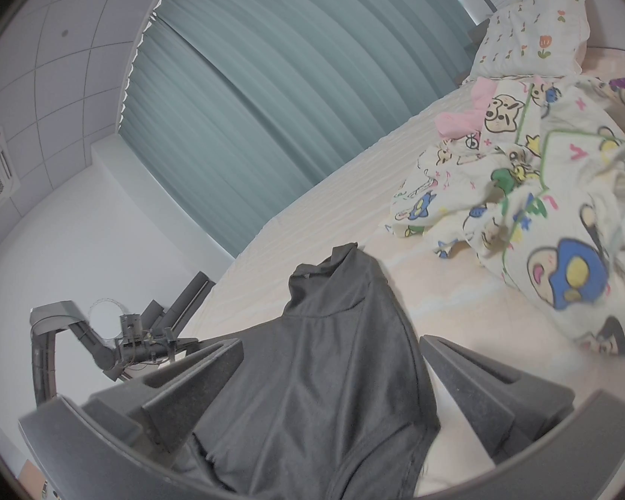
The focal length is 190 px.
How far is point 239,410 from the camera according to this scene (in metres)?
0.204

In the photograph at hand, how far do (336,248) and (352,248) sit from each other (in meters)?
0.029

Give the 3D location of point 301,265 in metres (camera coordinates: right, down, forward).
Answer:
(-0.017, 0.025, 0.310)

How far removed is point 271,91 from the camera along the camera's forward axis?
116.9 cm

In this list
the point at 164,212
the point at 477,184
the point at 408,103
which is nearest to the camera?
the point at 477,184

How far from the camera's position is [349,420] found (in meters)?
0.120

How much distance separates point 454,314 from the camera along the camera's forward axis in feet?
0.415

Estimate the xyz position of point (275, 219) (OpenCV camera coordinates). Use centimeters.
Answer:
(-26.3, -21.3, 134.5)

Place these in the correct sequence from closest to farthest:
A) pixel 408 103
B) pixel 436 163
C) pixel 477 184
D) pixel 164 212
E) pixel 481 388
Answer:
pixel 481 388, pixel 477 184, pixel 436 163, pixel 408 103, pixel 164 212

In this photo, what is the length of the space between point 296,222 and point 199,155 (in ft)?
5.439

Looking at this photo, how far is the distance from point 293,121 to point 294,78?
31.9 cm

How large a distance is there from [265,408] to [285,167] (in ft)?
5.408

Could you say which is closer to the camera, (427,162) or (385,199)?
(427,162)

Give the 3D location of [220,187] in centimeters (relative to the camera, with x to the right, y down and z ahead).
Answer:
(-97.7, -65.6, 190.2)

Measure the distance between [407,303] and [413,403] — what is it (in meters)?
0.090

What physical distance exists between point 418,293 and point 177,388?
0.186 m

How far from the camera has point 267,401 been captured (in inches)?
7.46

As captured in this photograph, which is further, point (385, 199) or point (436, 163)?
point (385, 199)

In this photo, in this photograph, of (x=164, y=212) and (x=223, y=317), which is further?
(x=164, y=212)

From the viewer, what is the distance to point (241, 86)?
1182 mm

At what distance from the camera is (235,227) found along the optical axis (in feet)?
7.406

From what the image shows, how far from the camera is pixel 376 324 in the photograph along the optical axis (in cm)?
16.4

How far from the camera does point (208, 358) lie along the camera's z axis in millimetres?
71
